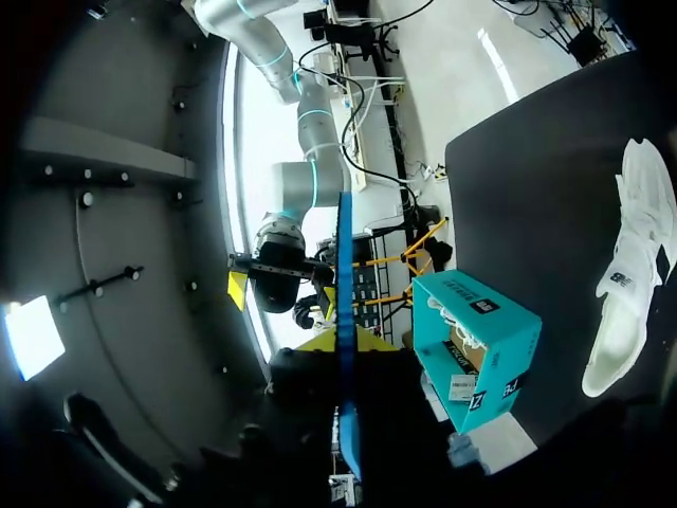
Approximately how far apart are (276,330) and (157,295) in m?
2.105

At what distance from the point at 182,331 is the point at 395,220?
3.475 m

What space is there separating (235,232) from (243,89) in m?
2.484

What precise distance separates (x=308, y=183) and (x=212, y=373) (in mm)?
3658

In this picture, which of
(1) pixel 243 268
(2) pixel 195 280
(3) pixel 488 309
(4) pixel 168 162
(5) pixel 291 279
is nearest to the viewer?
(1) pixel 243 268

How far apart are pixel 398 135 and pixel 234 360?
458.4 centimetres

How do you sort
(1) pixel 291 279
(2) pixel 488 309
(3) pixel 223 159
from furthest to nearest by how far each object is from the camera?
(3) pixel 223 159, (2) pixel 488 309, (1) pixel 291 279

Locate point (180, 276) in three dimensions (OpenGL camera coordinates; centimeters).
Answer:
(-231.1, -39.5, -252.8)

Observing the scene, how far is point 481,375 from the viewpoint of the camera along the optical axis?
29.0cm

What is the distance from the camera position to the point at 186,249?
2770 millimetres

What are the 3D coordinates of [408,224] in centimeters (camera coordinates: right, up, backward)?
(88.3, 32.4, -290.8)

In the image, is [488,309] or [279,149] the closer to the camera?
[488,309]

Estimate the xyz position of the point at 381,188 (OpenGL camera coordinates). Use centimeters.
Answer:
(55.6, 87.7, -315.2)

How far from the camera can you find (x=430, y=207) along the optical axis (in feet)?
7.555

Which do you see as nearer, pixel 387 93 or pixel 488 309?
pixel 488 309

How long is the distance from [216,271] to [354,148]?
8.728 ft

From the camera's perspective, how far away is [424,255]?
107.43 inches

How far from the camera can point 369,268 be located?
9.317ft

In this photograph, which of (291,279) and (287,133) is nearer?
(291,279)

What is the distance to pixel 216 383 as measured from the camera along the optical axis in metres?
2.659

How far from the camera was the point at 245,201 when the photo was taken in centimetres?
309.8

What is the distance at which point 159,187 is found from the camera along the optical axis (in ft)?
7.144

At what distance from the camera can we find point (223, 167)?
2.551 m
